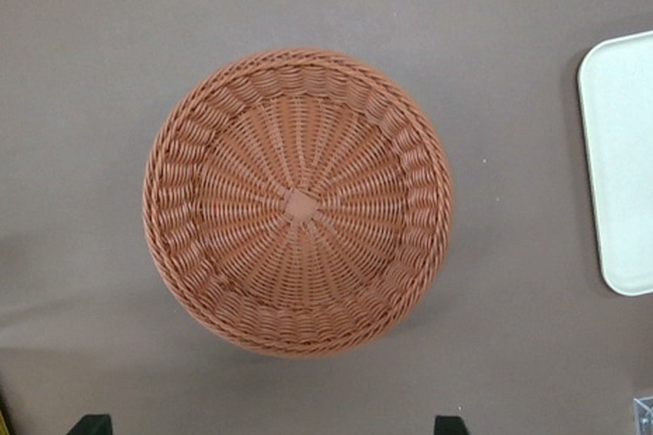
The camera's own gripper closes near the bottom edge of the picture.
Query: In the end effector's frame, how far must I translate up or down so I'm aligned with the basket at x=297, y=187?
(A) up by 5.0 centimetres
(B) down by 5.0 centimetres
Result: A
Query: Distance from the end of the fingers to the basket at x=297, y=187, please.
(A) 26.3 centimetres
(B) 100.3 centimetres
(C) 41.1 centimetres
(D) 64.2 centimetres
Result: C
